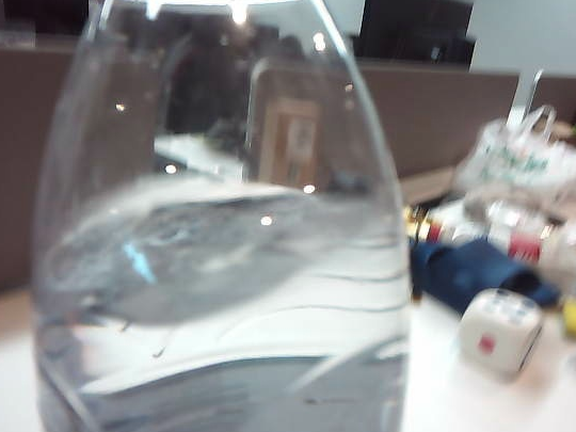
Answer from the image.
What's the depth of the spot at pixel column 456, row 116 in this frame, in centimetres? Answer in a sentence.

The depth of the spot at pixel column 456, row 116 is 130.3 centimeters.

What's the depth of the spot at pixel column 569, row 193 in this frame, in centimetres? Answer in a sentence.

The depth of the spot at pixel column 569, row 193 is 137.6 centimeters.

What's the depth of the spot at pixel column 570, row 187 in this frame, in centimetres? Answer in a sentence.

The depth of the spot at pixel column 570, row 187 is 129.8 centimeters.

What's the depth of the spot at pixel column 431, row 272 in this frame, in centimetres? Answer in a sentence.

The depth of the spot at pixel column 431, row 272 is 77.0 centimeters.

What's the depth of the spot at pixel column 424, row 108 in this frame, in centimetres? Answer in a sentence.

The depth of the spot at pixel column 424, row 108 is 117.4 centimeters.

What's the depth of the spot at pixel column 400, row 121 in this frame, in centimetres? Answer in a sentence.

The depth of the spot at pixel column 400, row 121 is 112.6 centimeters.

